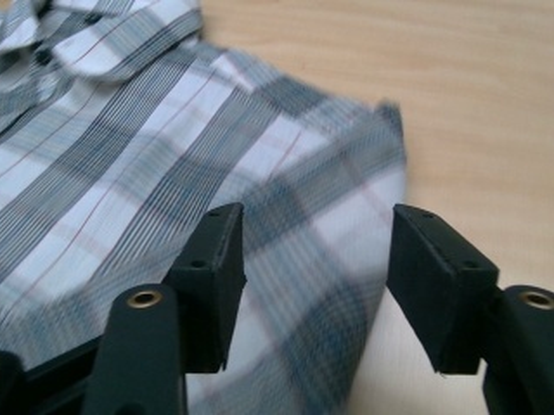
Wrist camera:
Compare pixel (463,320) with pixel (132,279): which one is closer to the camera?
Answer:
pixel (463,320)
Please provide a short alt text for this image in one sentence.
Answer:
A plaid shirt lies on a light wood-grain surface beneath a black two-fingered gripper.
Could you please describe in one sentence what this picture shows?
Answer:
The picture shows the two black fingers of an open gripper over a white, grey and blue plaid shirt with dark buttons, which is spread on a pale wood-grain surface.
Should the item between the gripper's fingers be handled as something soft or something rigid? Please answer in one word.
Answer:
Soft
So is the shirt at (90,147) further from the camera than 4 inches, would you say?
Answer:
yes
What's the camera's distance to pixel (371,95)?
Answer:
8.8 inches
What is the distance between the camera and pixel (544,303)?
Answer:
2.5 inches
